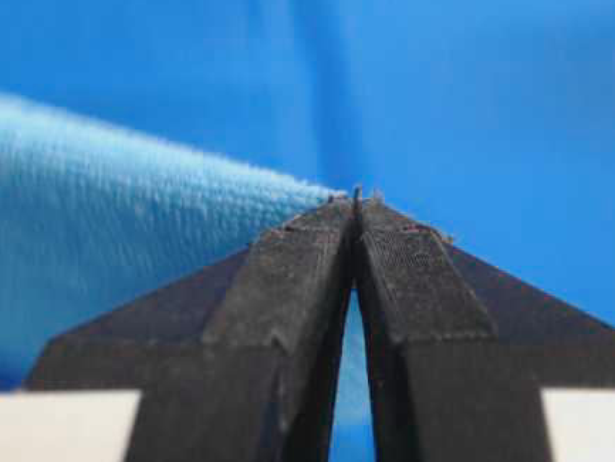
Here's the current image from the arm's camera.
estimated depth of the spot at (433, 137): 32.8 cm.
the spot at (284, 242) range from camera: 11.6 cm.
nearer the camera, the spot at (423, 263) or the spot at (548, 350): The spot at (548, 350).
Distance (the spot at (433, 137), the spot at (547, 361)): 26.0 cm.
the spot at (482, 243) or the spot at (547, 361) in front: The spot at (547, 361).
